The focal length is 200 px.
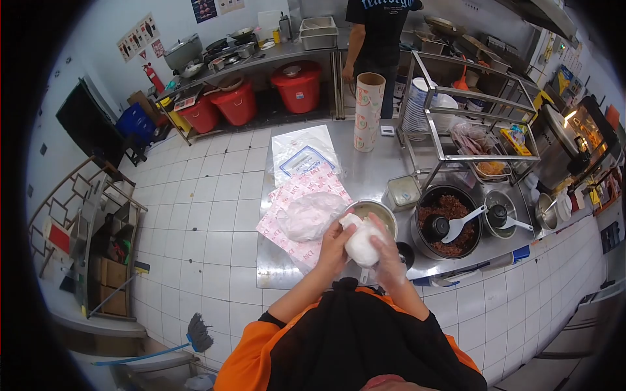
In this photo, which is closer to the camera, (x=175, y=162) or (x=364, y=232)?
(x=364, y=232)

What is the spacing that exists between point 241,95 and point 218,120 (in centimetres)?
47.3

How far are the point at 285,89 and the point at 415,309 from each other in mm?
1956

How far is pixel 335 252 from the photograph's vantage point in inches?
15.68

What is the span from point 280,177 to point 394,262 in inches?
20.64

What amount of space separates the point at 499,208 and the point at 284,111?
2047 mm

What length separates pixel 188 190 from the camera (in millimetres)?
1827

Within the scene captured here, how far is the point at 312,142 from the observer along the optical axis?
813mm

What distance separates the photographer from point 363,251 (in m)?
0.377

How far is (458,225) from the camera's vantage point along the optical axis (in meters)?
0.548

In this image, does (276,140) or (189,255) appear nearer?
(276,140)

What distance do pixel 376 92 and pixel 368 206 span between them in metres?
0.361

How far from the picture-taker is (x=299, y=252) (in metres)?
0.612

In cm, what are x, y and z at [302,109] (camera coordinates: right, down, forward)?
(-31.4, -88.1, 194.5)

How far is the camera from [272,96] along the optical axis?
1.836 metres

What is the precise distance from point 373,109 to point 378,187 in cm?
46.0

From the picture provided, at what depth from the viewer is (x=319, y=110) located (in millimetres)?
2141

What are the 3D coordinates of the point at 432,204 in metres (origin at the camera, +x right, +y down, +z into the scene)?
(0.357, 0.036, 0.655)

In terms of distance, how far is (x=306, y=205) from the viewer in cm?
67.1

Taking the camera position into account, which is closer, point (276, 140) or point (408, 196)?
point (408, 196)

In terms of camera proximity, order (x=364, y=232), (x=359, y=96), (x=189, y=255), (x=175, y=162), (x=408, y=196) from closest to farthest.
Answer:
(x=364, y=232) < (x=359, y=96) < (x=408, y=196) < (x=189, y=255) < (x=175, y=162)

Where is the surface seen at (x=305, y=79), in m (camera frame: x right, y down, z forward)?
(-0.254, -1.066, 1.635)

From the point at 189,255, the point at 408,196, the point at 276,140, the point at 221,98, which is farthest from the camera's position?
the point at 221,98
